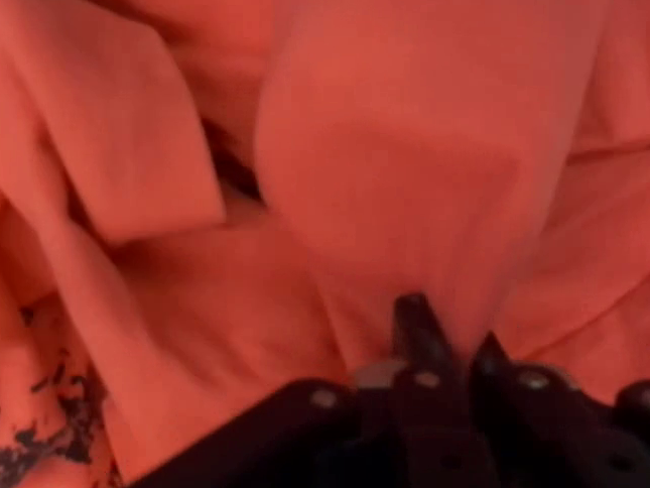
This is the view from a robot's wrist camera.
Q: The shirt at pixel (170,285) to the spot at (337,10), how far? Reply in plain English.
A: Close to 0.080 meters.
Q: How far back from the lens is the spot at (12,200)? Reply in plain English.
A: Estimated at 0.178 meters.
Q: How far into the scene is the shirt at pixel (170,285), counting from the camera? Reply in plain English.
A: Around 0.190 meters.
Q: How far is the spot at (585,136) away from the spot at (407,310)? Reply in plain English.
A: The distance is about 0.074 meters.
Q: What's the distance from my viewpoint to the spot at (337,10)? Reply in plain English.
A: Maybe 0.159 meters.
